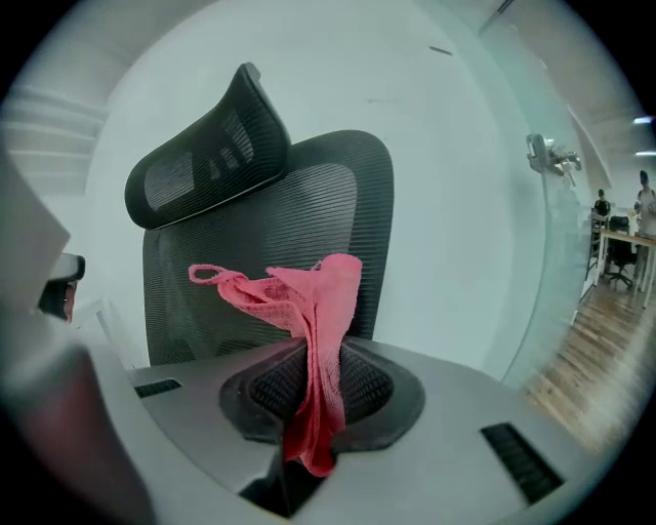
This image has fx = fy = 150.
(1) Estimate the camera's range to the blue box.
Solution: I can't find the blue box in this picture.
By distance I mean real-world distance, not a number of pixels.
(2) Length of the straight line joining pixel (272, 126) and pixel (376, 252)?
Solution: Just about 141 mm.
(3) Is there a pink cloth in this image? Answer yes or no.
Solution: yes
